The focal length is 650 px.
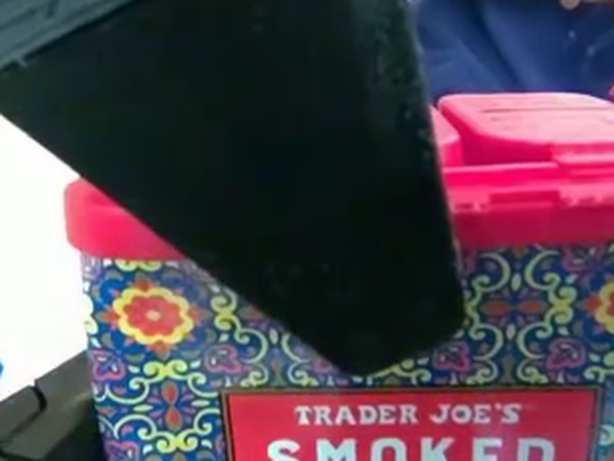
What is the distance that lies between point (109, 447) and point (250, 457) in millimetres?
14

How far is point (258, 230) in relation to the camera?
0.050 meters

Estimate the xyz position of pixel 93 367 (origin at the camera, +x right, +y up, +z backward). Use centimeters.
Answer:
(-2.0, -1.3, -6.2)

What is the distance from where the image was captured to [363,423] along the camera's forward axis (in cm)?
6.2

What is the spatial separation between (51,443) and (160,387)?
0.038 ft

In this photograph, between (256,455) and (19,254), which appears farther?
(19,254)

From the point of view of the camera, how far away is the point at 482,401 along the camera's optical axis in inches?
2.39

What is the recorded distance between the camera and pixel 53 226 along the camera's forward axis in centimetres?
30.1

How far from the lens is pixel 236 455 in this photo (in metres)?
0.064

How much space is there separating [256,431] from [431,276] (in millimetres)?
23

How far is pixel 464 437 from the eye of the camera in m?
0.062

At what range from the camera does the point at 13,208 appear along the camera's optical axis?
0.296 meters

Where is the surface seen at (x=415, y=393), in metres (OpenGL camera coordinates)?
(0.010, -0.015, -0.061)

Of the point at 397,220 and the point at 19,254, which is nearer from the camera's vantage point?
the point at 397,220

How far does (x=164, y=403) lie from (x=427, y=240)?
0.030 m

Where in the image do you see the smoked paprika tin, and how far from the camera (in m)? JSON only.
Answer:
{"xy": [407, 389], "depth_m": 0.061}

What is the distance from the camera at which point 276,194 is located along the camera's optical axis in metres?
0.049
